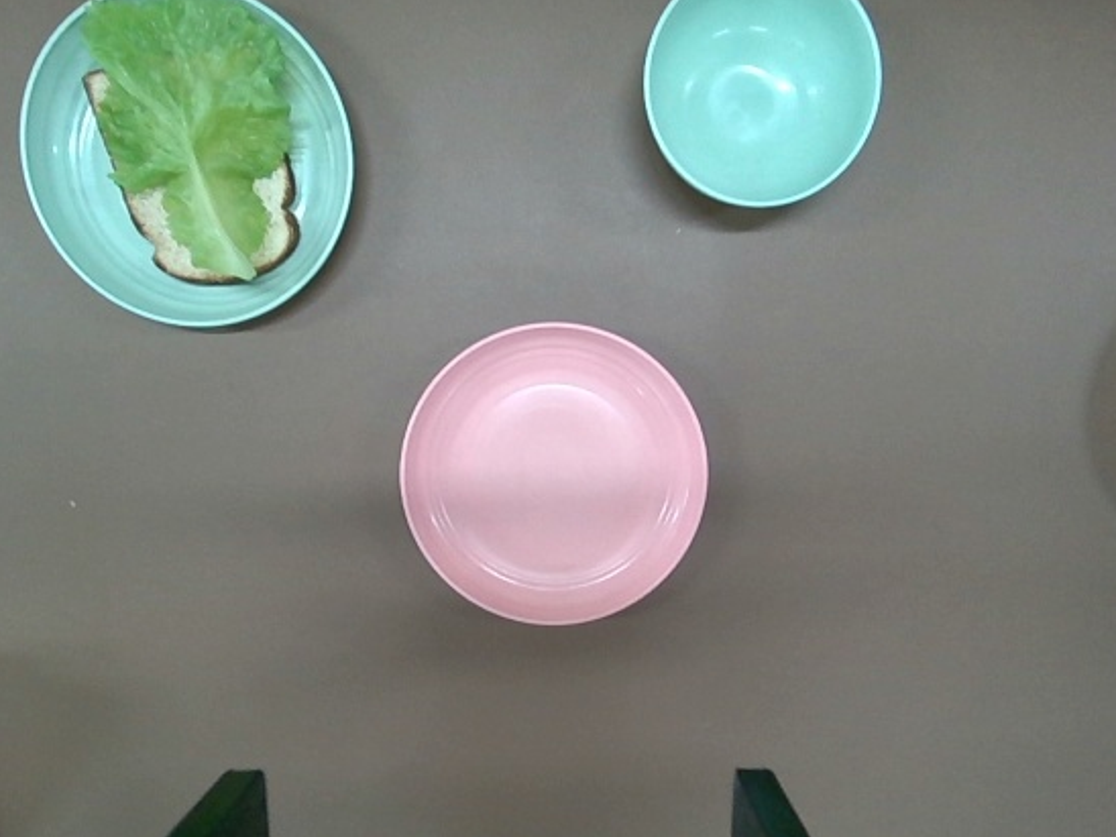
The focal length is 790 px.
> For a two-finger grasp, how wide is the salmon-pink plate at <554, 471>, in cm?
19.6
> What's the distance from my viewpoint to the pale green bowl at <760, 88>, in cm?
47.6
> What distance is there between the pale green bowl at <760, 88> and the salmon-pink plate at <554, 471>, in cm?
26.8
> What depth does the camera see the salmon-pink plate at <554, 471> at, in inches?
20.8
